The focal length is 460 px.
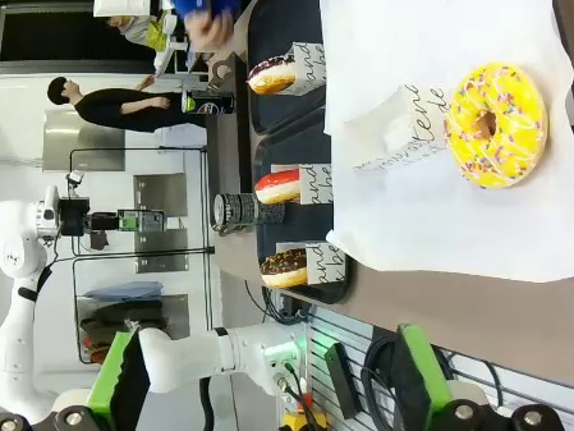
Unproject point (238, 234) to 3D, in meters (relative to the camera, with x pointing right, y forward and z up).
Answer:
(-0.110, 1.050, -0.044)

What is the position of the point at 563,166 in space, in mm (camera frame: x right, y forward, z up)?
(189, 276, 31)

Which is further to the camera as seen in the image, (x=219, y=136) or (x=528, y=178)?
(x=219, y=136)

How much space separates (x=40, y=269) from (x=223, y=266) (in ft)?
1.508

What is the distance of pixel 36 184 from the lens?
13.381 feet

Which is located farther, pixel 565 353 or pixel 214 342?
pixel 214 342

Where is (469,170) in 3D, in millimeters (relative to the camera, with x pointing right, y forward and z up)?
(141, 336, 33)

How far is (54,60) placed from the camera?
13.455 ft

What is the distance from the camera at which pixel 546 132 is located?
0.931 ft

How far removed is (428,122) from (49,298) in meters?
4.586

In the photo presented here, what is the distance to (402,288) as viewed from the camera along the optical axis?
491 millimetres

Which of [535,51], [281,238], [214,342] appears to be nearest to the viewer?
[535,51]

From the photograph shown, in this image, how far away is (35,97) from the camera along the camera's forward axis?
4.041 m

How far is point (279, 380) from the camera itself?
1099 millimetres

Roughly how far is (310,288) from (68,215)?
1.893 feet

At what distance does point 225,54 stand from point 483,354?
93.6 cm

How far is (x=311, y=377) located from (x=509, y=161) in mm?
864

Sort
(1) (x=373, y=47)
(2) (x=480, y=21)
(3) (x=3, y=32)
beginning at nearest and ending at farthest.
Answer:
(2) (x=480, y=21)
(1) (x=373, y=47)
(3) (x=3, y=32)

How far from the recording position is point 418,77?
0.405 m

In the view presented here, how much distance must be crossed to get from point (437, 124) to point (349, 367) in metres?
0.652

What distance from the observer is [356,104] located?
1.551ft

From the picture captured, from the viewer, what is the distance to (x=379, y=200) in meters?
0.483
